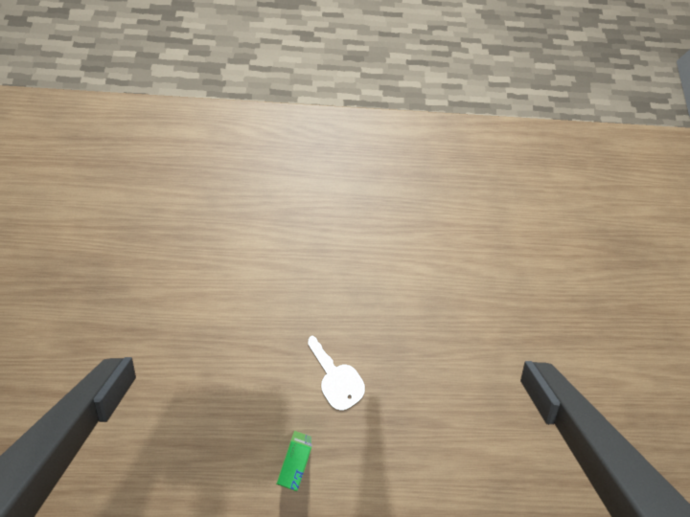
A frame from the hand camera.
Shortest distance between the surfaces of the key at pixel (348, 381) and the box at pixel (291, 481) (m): 0.025
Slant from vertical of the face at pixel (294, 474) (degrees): 90
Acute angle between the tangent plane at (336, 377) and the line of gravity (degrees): 90
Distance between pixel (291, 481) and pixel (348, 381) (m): 0.086
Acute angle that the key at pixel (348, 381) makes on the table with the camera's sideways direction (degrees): 56
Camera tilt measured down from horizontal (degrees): 73
